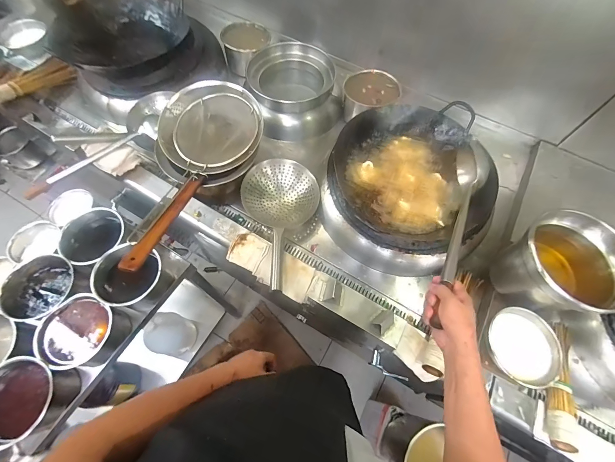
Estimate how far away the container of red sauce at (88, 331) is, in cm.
70.1
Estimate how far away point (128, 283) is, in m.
0.68
